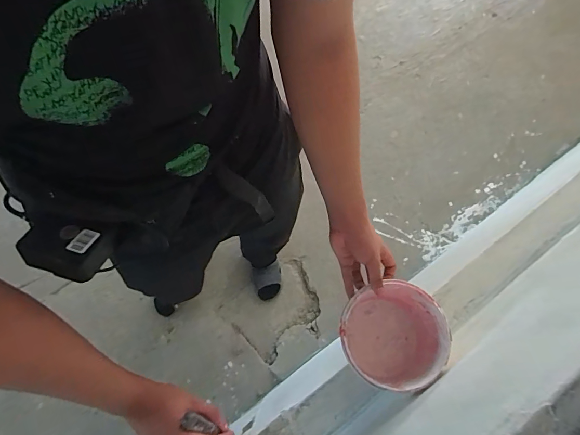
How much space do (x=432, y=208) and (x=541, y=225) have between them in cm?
71.2

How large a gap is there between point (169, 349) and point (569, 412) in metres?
1.210

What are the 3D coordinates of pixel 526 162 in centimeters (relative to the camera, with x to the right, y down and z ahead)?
(95.6, -22.2, 146.2)

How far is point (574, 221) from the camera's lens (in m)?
0.732

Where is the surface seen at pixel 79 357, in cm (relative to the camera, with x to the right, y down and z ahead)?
(-24.0, 16.0, 41.2)

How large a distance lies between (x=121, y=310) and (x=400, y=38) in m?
1.648

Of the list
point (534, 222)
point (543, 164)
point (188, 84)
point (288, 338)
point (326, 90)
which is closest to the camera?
point (188, 84)

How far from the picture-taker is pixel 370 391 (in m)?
0.677

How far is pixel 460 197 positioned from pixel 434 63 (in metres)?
0.646

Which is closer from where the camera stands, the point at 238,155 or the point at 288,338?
the point at 238,155

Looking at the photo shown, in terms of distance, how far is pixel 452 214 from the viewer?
57.05 inches

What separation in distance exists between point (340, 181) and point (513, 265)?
476mm

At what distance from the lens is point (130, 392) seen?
0.454 m

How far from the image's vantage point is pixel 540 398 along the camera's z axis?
0.322 meters

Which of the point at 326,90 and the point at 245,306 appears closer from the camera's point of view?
the point at 326,90

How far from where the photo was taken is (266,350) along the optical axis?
1.304 metres

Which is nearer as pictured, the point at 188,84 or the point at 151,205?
the point at 188,84

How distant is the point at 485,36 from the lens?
161.6cm

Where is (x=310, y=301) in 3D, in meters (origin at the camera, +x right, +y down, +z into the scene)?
(0.077, 0.317, 1.364)

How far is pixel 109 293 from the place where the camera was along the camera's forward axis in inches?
50.20

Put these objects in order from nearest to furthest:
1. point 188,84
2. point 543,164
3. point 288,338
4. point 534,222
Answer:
1. point 188,84
2. point 534,222
3. point 288,338
4. point 543,164

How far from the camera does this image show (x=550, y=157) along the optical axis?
1.470m

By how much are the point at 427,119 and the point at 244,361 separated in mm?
1229
